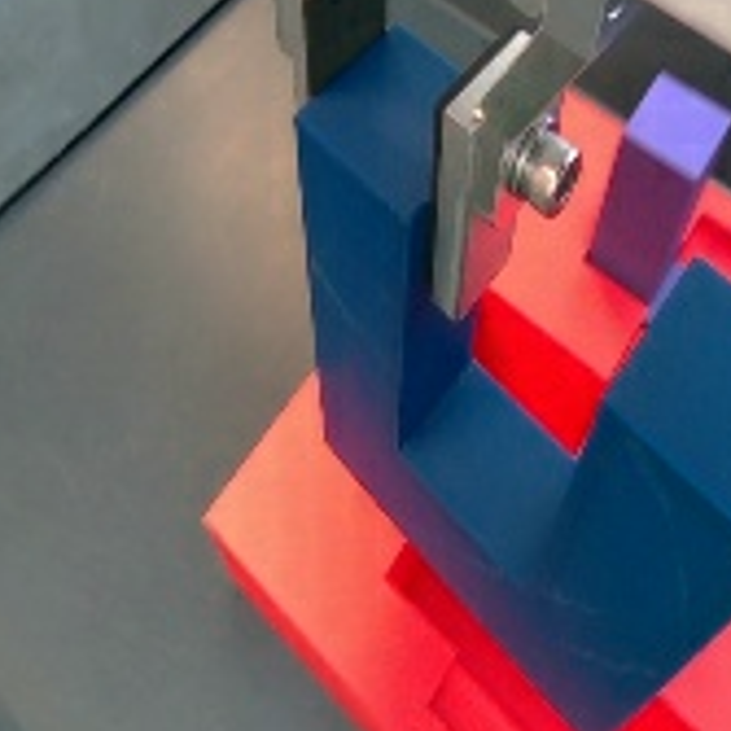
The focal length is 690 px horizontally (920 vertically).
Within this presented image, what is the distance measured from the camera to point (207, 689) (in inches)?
11.06

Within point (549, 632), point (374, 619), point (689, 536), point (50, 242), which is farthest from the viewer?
point (50, 242)

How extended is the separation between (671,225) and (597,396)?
58 millimetres

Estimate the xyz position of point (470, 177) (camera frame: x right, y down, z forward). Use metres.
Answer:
(0.018, -0.024, 0.116)

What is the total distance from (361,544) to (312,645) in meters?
0.031

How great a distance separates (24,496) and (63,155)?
164 mm

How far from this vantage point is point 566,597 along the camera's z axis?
0.148m

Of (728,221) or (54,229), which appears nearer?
(728,221)

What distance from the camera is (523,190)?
11.5 centimetres

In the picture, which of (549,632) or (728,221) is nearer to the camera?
(549,632)

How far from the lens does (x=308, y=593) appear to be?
0.241 m

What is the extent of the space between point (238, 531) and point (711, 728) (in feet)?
0.545

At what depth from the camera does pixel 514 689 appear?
0.269 m

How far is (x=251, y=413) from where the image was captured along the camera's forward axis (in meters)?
0.330

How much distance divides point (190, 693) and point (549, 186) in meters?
0.232

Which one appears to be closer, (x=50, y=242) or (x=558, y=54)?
(x=558, y=54)

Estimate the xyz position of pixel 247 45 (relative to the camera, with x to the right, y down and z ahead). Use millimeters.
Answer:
(-75, -153, 432)

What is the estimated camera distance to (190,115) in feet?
1.344

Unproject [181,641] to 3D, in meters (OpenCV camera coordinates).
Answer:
(-0.078, 0.087, 0.288)

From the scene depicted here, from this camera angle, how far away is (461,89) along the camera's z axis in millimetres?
114

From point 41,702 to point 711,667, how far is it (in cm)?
25.6

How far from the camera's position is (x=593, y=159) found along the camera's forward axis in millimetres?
316

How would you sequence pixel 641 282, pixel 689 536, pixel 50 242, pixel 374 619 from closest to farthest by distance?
pixel 689 536
pixel 374 619
pixel 641 282
pixel 50 242
